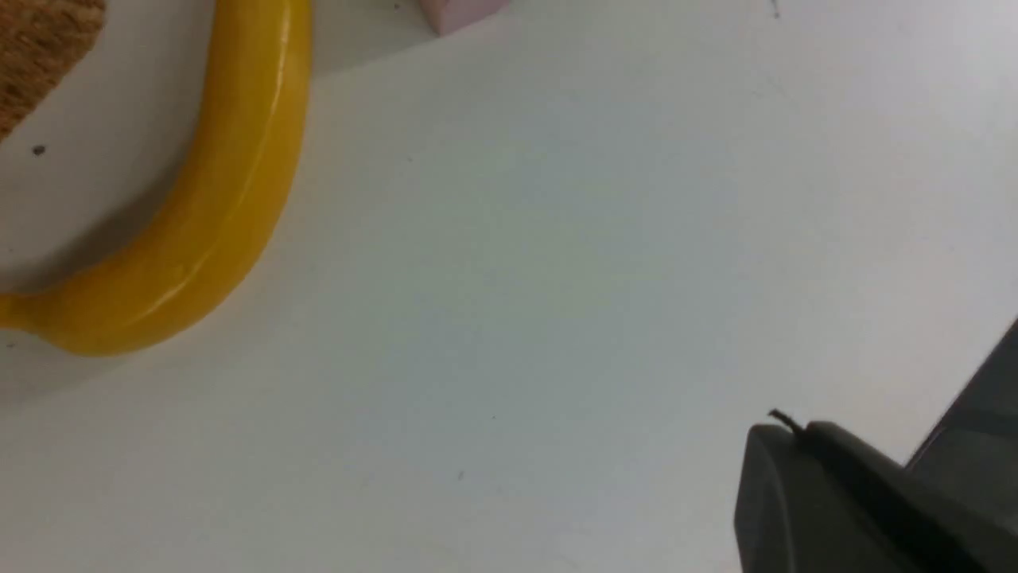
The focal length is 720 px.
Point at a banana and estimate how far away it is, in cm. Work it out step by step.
Position in the image: (146, 293)
Endpoints: (73, 351), (310, 31)
Span in the image = √((310 − 73)² + (351 − 31)²) = 398 px
True span ≈ 13.8 cm
Depth = focal length × true span ÷ span in the image = 720 × 13.8 ÷ 398 = 25.0 cm
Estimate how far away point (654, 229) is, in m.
0.310
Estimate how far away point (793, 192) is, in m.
0.323
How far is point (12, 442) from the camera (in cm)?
25.8
